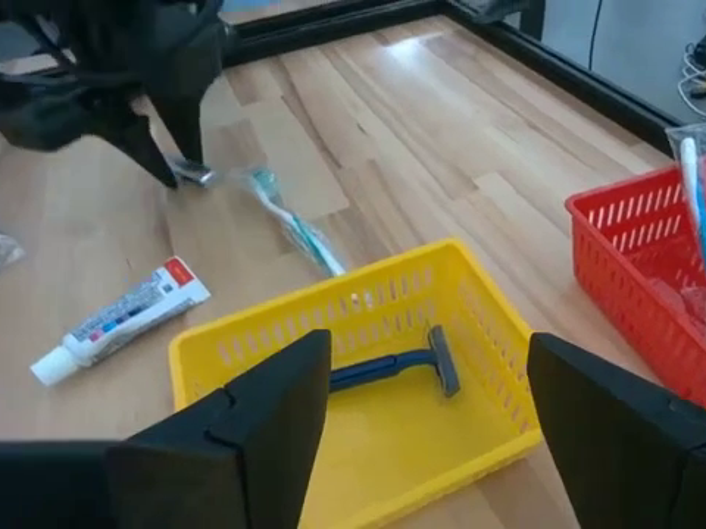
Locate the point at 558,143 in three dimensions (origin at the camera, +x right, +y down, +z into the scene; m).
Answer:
(0.176, -0.104, 0.394)

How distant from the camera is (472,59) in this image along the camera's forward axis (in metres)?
0.519

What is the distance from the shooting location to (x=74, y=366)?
285 millimetres

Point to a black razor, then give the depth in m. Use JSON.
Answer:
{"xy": [399, 366], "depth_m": 0.250}

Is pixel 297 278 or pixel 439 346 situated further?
pixel 297 278

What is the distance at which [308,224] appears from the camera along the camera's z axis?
35.9 cm

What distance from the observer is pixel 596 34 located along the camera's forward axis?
8.029 ft

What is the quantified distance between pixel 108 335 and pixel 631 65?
2595 millimetres

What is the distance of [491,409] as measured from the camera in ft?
0.780

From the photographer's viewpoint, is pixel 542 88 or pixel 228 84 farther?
pixel 228 84

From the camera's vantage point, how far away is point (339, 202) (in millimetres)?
377

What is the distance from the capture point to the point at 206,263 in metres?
0.346

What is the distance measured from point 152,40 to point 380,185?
0.183 m

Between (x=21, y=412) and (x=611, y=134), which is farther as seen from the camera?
(x=611, y=134)

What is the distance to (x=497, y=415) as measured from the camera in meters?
0.235

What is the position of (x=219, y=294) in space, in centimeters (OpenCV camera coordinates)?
(-8.7, 2.0, 32.5)

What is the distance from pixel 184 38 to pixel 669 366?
1.119 ft

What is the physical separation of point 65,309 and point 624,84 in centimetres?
239.8
